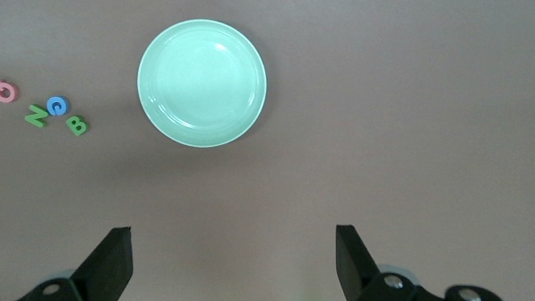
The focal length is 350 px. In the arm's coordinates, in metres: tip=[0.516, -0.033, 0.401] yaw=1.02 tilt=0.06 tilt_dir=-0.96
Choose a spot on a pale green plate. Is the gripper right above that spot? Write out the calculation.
Pale green plate: at (202, 82)
Where the gripper would land: (253, 100)
Offset right in the picture ≈ -0.082 m
Offset up in the picture ≈ 0.028 m
Picture right, in the arm's axes = (cos(yaw), sin(yaw)) = (cos(1.02), sin(1.02)) = (0.523, 0.852)
Picture up, in the arm's axes = (-sin(yaw), cos(yaw)) = (-0.852, 0.523)
Move = offset right · picture right + offset up · picture up = -0.082 · (0.523, 0.852) + 0.028 · (-0.852, 0.523) = (-0.067, -0.055) m
Target = tip + move = (0.516, -0.033) + (-0.067, -0.055) = (0.449, -0.088) m
Distance to move = √((-0.067)² + (-0.055)²) = 0.087 m
Lined up (within 0.02 m)? 0.087 ≥ 0.02, so no
